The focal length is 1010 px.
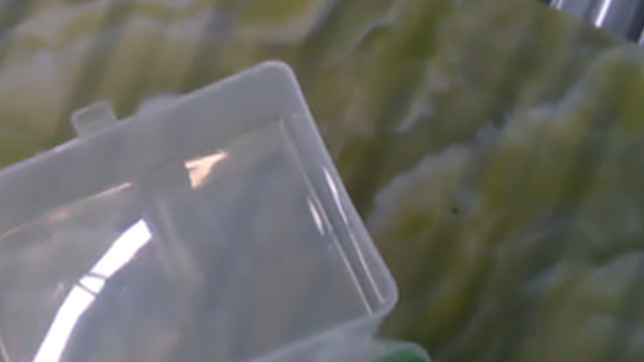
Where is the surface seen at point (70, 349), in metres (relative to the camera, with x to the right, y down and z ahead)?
(-0.100, 0.067, 0.393)

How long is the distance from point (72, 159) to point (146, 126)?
0.106 ft

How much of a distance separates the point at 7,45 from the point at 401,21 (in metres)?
0.16

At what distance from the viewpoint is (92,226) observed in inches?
15.65

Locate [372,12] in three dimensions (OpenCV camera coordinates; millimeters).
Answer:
(20, -69, 419)

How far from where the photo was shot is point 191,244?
1.318 feet

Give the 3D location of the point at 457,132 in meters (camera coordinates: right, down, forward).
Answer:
(0.054, -0.019, 0.421)

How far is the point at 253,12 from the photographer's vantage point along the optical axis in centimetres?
41.2

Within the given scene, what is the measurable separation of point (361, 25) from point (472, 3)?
0.152ft

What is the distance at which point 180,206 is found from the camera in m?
0.40

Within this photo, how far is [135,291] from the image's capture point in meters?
0.40

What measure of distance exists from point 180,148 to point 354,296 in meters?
0.09

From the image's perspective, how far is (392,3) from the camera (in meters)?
0.42

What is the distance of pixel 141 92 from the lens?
1.328ft

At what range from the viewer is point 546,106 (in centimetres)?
42.7

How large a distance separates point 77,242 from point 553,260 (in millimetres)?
193

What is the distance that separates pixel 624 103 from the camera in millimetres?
431
